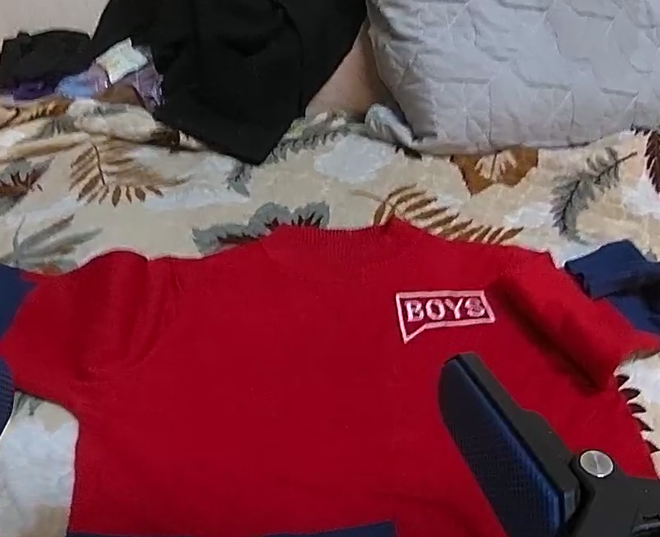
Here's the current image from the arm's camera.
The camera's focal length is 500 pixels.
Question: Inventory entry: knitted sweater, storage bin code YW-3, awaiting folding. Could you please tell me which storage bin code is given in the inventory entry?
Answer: Bin code YW-3

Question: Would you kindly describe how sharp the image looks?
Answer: Slightly soft, but clear enough

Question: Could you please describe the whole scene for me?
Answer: A red sweater with blue sleeve ends and a "BOYS" patch is laid out on a leaf-patterned cover. Behind it are black fabric and a pale grey quilted pillow, with a small pile of other items at the upper left. Part of a black and blue gripper reaches in at the lower right.

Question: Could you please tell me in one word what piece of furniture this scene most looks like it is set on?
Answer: Bed

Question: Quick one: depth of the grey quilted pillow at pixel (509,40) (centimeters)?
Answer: 60

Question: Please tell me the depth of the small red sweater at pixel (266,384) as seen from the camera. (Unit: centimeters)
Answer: 36

